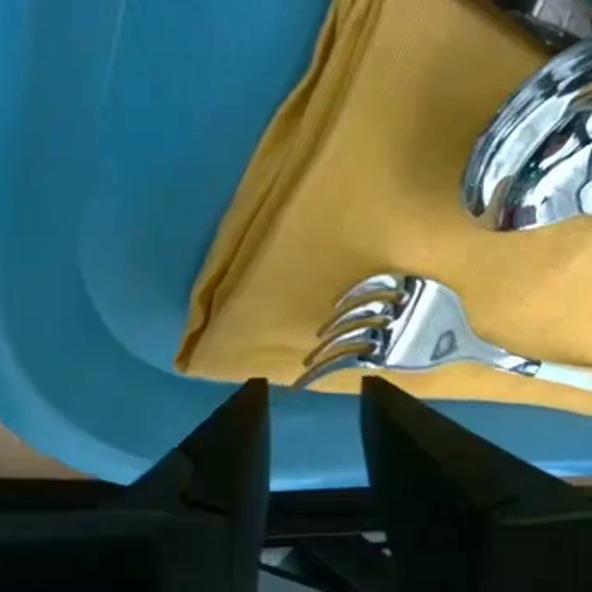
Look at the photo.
1. Reading the picture like a line of English text, which of the spoon at [569, 140] or the fork at [421, 336] would you reach last?
A. the spoon B. the fork
A
2. Which way in the image would the spoon at [569, 140] need to slide to cover the fork at [421, 336], left or right?
A. right B. left
B
